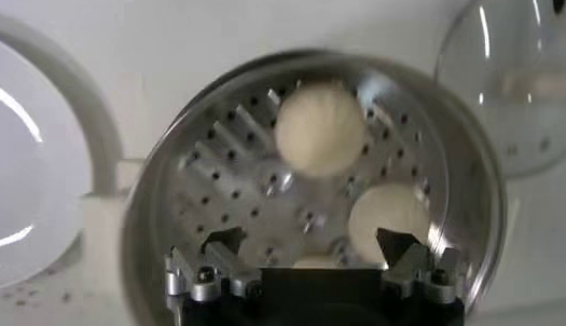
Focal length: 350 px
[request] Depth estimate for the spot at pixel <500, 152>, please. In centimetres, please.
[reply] Somewhere near 50cm.
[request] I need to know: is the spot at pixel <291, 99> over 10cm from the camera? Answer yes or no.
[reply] Yes.
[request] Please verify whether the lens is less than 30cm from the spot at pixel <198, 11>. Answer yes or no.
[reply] No.
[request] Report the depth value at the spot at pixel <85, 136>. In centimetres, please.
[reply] The camera is 40cm from the spot at pixel <85, 136>.
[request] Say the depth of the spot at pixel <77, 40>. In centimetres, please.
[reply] 39cm, roughly.
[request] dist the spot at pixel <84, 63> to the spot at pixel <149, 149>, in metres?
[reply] Around 0.12m.
